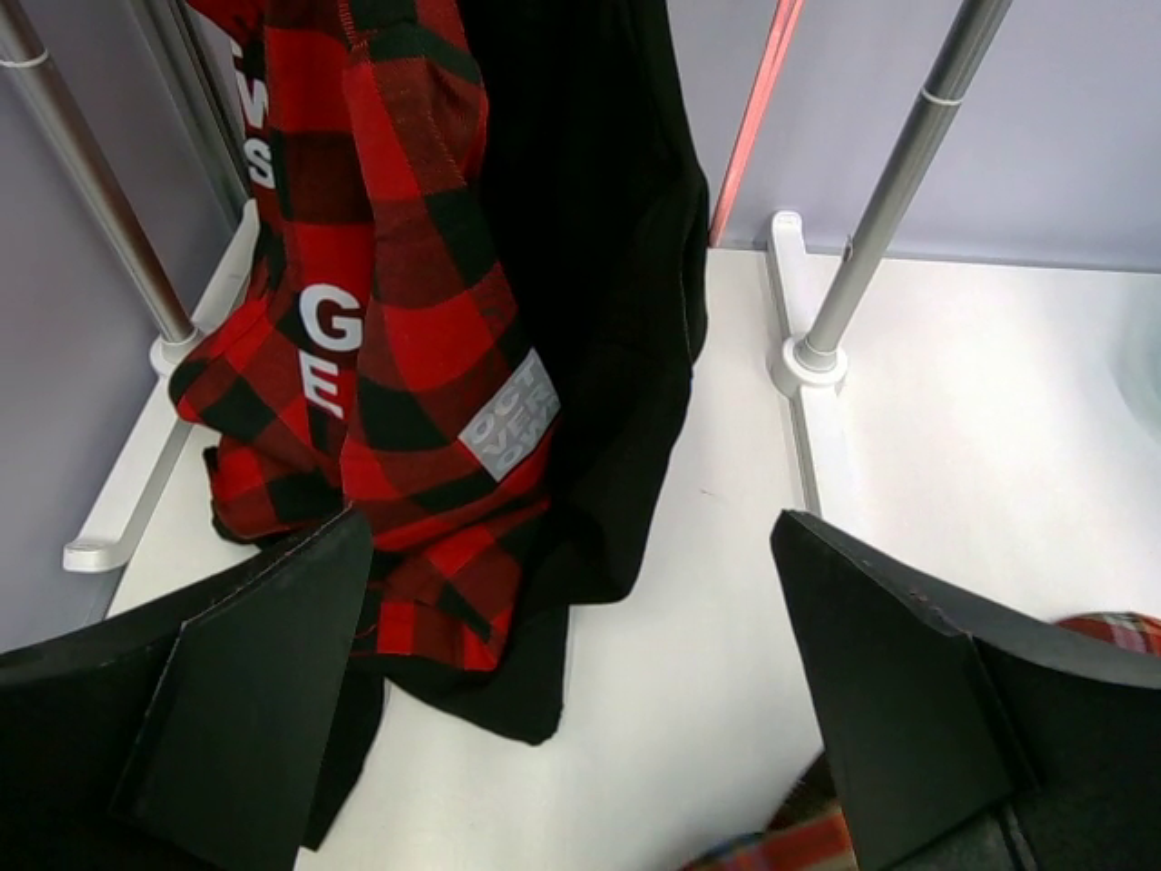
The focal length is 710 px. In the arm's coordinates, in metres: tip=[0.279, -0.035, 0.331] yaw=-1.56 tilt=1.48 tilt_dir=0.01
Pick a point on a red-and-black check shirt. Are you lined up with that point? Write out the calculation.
Red-and-black check shirt: pixel (372, 380)
Spot straight below the gripper: (551, 793)
Error right in the picture ~ -0.076 m
Error up in the picture ~ 0.105 m
Picture right, in the arm's axes = (cos(yaw), sin(yaw)) = (cos(-1.56), sin(-1.56)) = (0.011, -1.000)
Picture up, in the arm's axes = (-sin(yaw), cos(yaw)) = (1.000, 0.011)
Move = error right * picture right + error up * picture up = -0.076 * (0.011, -1.000) + 0.105 * (1.000, 0.011) = (0.104, 0.077) m
Goal = tip + move = (0.279, -0.035) + (0.104, 0.077) = (0.383, 0.042) m
Distance to move = sqrt(0.104**2 + 0.077**2) = 0.129 m
Lined up (within 0.02 m)? 0.129 >= 0.02, so no
